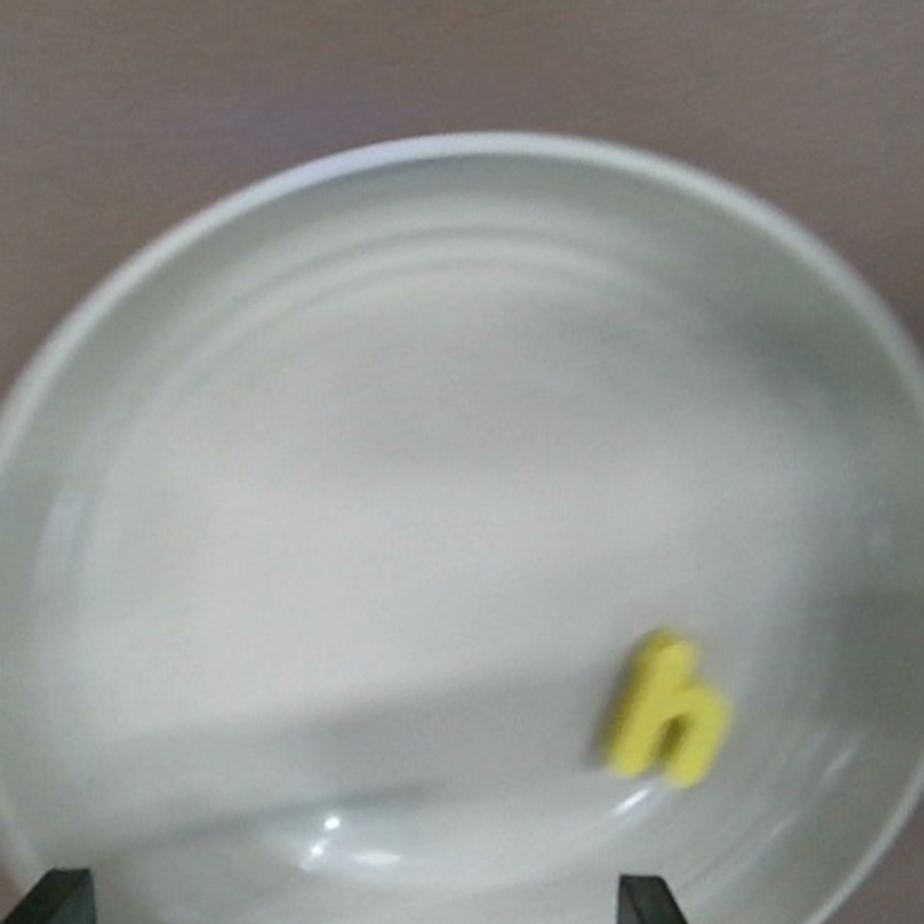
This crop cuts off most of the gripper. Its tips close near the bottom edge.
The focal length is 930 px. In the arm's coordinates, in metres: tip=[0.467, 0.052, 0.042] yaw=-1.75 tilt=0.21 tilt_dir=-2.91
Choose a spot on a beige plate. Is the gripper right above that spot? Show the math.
Beige plate: at (256, 417)
Going straight down, the gripper lands at: (357, 770)
Offset right in the picture ≈ -0.016 m
Offset up in the picture ≈ 0.079 m
Picture right, in the arm's axes = (cos(yaw), sin(yaw)) = (cos(-1.75), sin(-1.75)) = (-0.178, -0.984)
Picture up, in the arm's axes = (-sin(yaw), cos(yaw)) = (0.984, -0.178)
Move = offset right · picture right + offset up · picture up = -0.016 · (-0.178, -0.984) + 0.079 · (0.984, -0.178) = (0.081, 0.002) m
New position = tip + move = (0.467, 0.052) + (0.081, 0.002) = (0.548, 0.054) m
Distance to move = √(0.081² + 0.002²) = 0.081 m
Lined up (within 0.02 m)? 0.081 ≥ 0.02, so no
